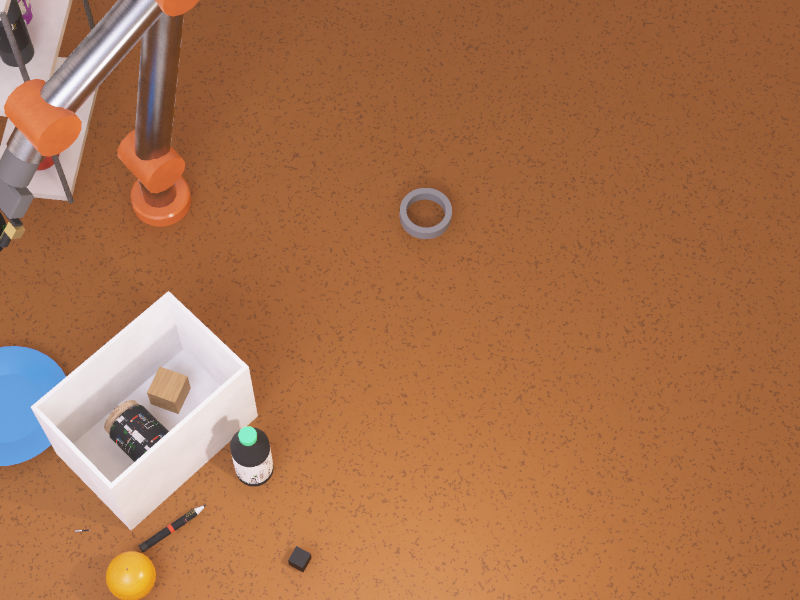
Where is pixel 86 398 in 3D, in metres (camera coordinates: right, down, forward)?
(-0.539, 0.169, 2.469)

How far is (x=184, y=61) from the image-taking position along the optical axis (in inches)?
115.23

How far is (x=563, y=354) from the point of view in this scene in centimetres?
265.2

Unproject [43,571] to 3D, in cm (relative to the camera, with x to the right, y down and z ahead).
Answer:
(-60.9, 46.4, 245.2)

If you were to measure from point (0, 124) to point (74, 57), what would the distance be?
2.096 feet

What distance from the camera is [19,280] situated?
8.851 feet

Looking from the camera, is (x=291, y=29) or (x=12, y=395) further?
(x=291, y=29)

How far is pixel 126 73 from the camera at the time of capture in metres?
2.91

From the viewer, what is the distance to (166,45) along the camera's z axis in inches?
92.94

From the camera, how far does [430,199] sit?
9.156ft

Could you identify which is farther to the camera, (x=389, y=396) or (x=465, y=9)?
(x=465, y=9)

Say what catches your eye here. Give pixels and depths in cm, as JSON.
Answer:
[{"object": "cube", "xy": [169, 390], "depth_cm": 254.3}, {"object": "bottle", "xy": [252, 456], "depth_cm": 241.5}]

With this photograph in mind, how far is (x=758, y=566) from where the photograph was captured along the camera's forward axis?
248.1 centimetres

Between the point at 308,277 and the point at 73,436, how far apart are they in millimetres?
524

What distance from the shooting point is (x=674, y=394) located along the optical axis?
2621mm

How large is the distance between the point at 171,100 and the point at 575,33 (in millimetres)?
929

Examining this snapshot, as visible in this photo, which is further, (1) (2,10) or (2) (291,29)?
(2) (291,29)

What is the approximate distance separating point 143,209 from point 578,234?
0.83 meters
